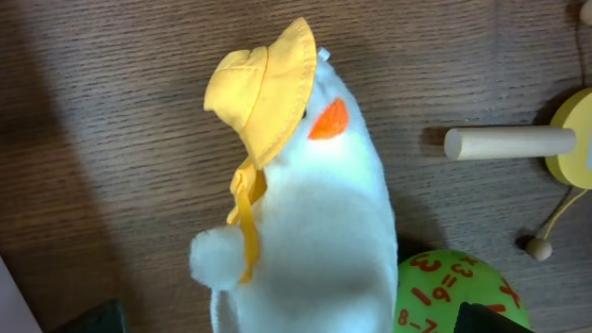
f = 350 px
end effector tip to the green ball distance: 0.07 m.
